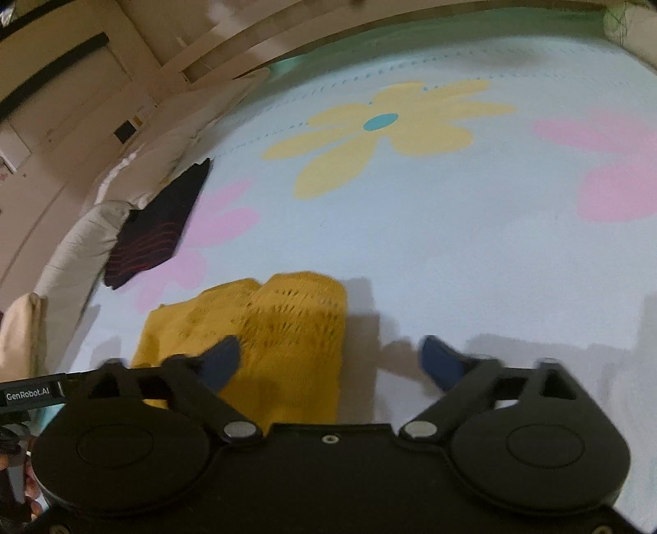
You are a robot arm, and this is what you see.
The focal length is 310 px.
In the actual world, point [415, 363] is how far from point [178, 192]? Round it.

About 52 cm

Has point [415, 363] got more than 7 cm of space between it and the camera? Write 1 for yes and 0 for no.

1

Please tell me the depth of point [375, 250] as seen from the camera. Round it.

About 24 cm

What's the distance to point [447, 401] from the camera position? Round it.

About 7 cm

